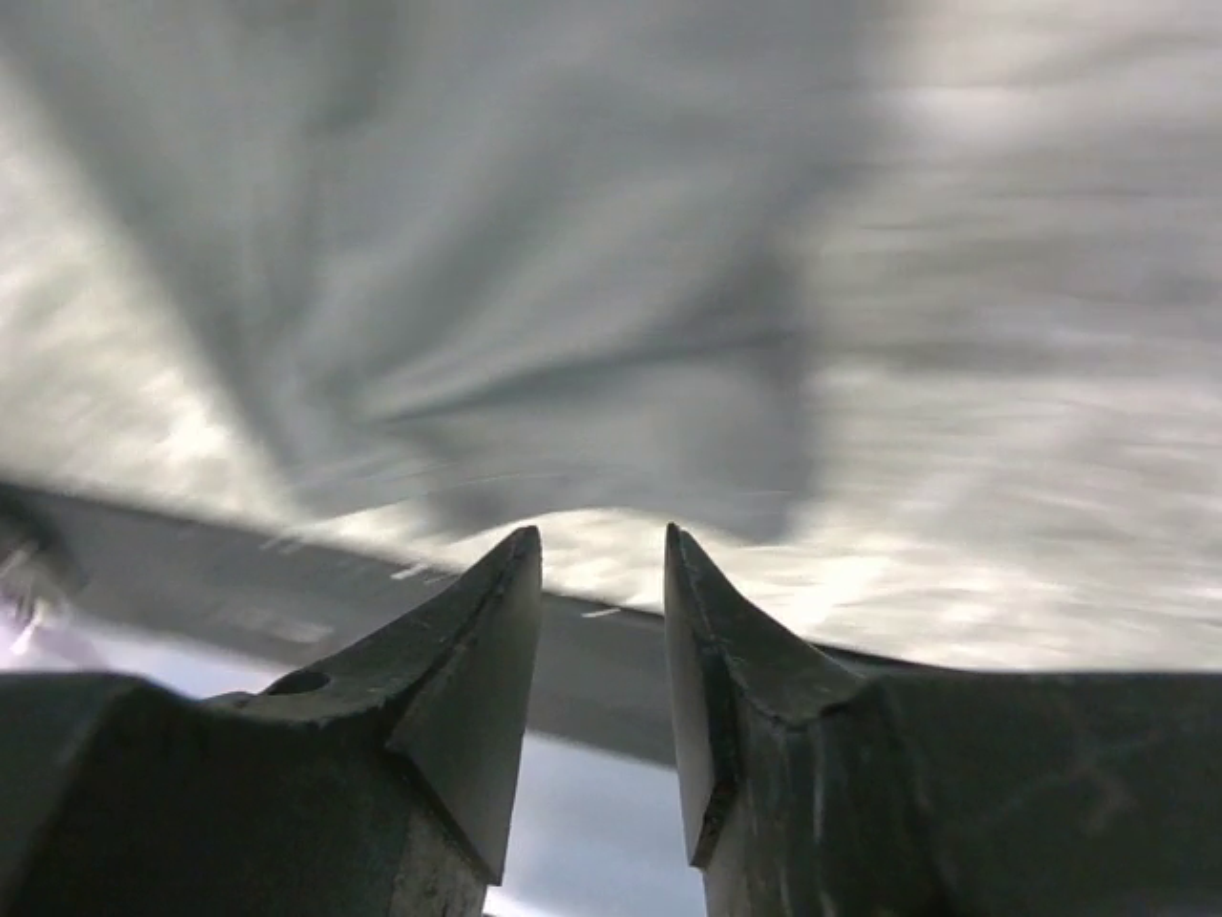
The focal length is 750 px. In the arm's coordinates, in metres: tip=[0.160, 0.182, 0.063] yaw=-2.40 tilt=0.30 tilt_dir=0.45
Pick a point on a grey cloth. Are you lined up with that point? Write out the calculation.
Grey cloth: pixel (464, 237)
Where the gripper would land: (671, 375)
Offset right in the picture ≈ -0.051 m
Offset up in the picture ≈ 0.030 m
Picture right, in the arm's axes = (cos(yaw), sin(yaw)) = (cos(-2.40), sin(-2.40)) = (-0.737, -0.675)
Picture up, in the arm's axes = (-sin(yaw), cos(yaw)) = (0.675, -0.737)
Move = offset right × picture right + offset up × picture up = -0.051 × (-0.737, -0.675) + 0.030 × (0.675, -0.737) = (0.058, 0.012) m
New position = tip + move = (0.160, 0.182) + (0.058, 0.012) = (0.218, 0.194) m
Length of the move = √(0.058² + 0.012²) = 0.059 m
Lined up (within 0.02 m)? 0.059 ≥ 0.02, so no
